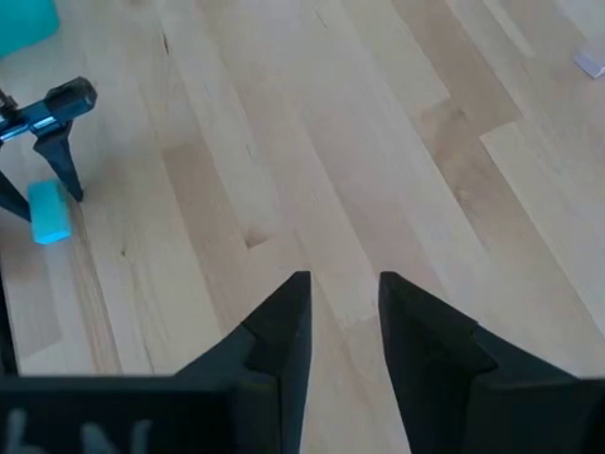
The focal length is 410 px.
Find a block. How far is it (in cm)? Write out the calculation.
Position in the image: (49, 213)
Opposite edges: (47, 181), (54, 241)
Apparent size = √((54 − 47)² + (241 − 181)²) = 60 px
Actual size ≈ 6.0 cm
Depth = focal length × actual size / apparent size = 410 × 6.0 / 60 = 41.0 cm
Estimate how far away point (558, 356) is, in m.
0.313
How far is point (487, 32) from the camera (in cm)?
40.7
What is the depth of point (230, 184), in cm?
39.1
